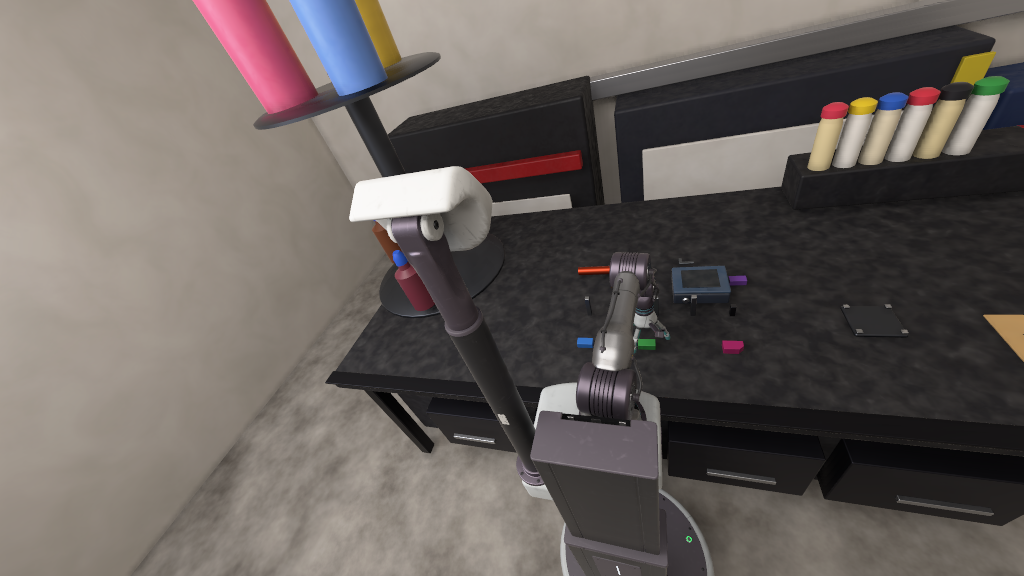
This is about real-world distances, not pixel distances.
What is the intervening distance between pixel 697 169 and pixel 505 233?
1.254 metres

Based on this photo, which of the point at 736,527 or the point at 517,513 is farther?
the point at 517,513

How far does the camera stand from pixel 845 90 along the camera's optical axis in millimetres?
1796

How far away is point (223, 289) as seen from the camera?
243.6cm

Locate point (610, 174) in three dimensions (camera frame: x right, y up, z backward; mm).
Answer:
(757, 872, -2782)

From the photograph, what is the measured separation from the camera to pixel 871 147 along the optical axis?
1.341m

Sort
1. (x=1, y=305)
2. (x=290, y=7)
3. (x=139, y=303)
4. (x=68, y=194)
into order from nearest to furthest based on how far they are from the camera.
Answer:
(x=1, y=305), (x=68, y=194), (x=139, y=303), (x=290, y=7)

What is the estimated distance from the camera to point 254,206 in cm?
263.9

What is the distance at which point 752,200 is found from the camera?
1.659m

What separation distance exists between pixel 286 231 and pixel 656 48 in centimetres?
291.5

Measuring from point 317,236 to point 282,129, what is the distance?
86.0 cm

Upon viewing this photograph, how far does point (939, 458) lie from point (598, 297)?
42.04 inches

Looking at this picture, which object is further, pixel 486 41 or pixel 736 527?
pixel 486 41

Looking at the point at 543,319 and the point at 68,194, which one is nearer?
the point at 543,319

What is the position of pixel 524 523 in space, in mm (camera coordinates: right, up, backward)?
(57, -1076, -1655)

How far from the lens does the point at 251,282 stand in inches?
102.63

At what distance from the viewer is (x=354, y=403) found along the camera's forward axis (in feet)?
8.073

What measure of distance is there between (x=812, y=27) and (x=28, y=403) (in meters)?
4.280

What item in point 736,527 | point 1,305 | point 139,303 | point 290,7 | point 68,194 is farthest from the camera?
point 290,7

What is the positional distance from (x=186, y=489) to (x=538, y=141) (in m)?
3.046

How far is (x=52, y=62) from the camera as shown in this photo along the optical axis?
1.758 m

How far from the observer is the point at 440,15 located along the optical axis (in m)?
2.339

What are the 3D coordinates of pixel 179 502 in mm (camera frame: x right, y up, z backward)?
(-2006, -1294, -2185)
